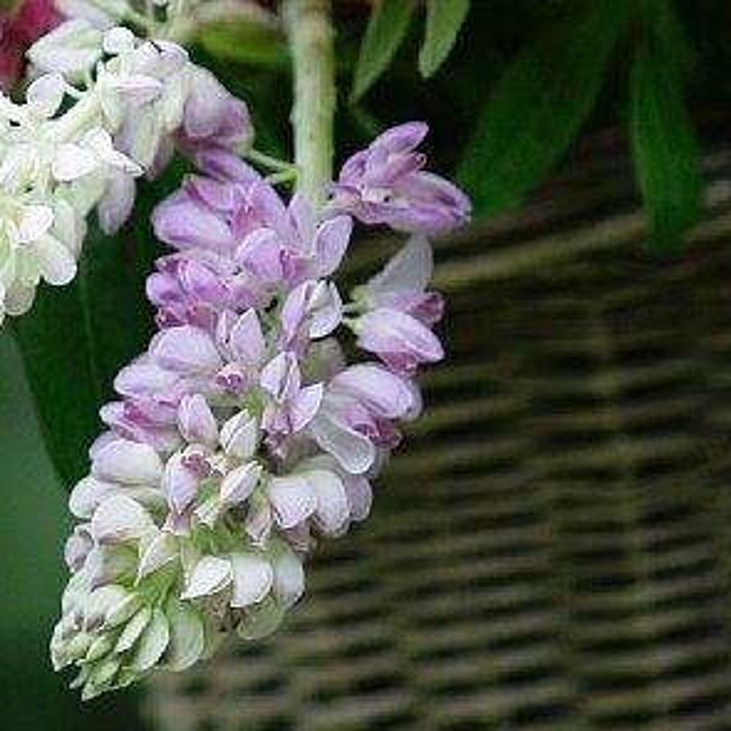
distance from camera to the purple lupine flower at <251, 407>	88 cm.
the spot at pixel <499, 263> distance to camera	103 cm.
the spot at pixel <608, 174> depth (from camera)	105 cm.
